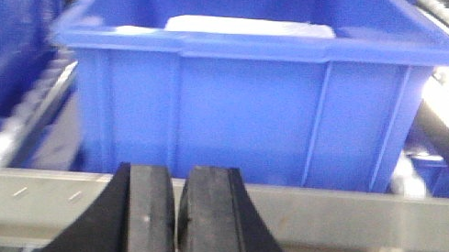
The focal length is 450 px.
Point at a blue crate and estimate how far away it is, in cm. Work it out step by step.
Position in the image: (249, 100)
Endpoints: (71, 48), (429, 75)
Size in the image = √((429 - 71)² + (75 - 48)²) = 359 px
Real size ≈ 32.4 cm
Distance from the camera = focal length × real size / size in the image = 450 × 32.4 / 359 = 40.6 cm
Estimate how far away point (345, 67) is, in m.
0.402
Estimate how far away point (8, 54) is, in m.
0.616
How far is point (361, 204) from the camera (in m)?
0.415
